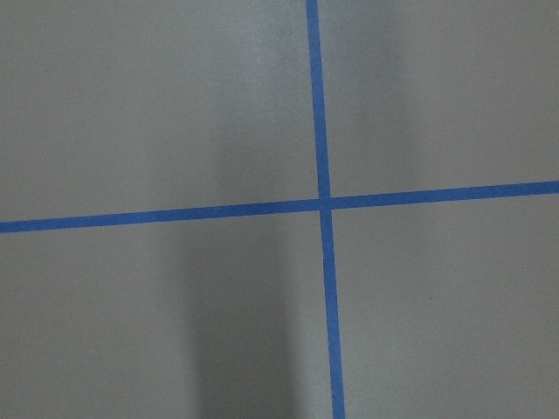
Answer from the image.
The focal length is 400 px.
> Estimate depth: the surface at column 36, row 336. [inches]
Roughly 14.4 in.
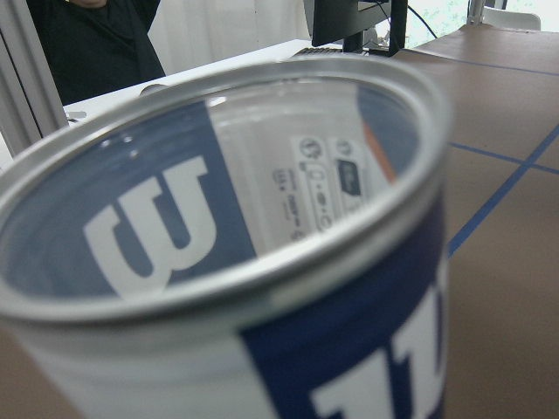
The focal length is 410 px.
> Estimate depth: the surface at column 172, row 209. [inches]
Roughly 6.1 in.
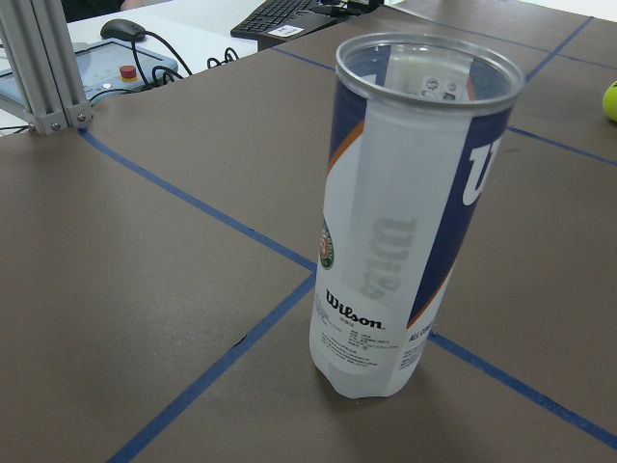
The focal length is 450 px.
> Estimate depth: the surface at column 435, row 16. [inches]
Roughly 40.6 in.
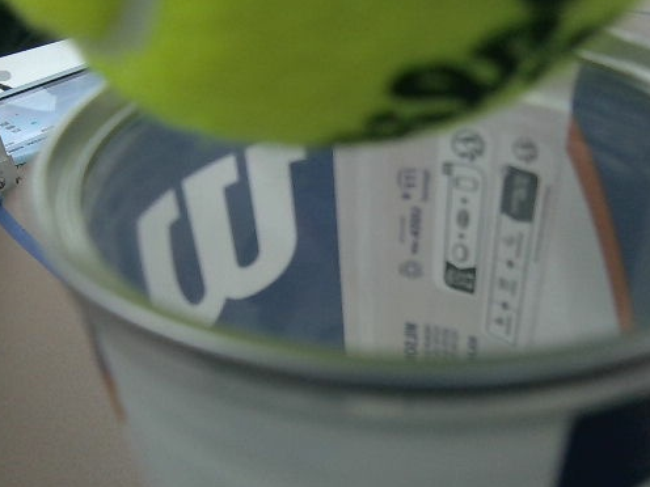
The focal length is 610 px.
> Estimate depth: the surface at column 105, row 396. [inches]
Roughly 12.3 in.
